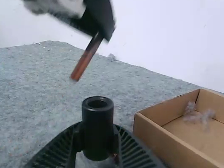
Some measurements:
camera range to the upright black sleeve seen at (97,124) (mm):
112
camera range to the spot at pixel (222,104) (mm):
301
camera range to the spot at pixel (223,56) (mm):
428
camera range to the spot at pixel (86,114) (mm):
112
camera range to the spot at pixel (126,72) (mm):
496
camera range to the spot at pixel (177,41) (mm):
479
